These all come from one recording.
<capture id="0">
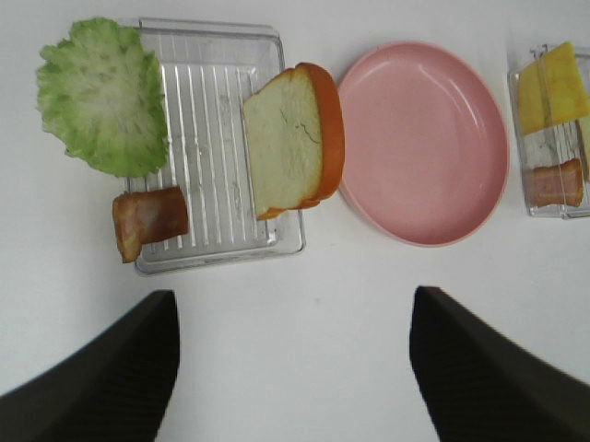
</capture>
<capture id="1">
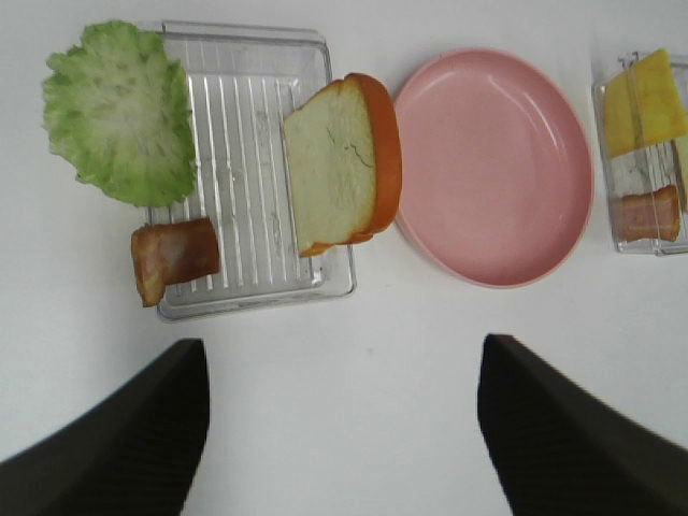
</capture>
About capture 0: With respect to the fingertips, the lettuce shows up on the left side of the frame.
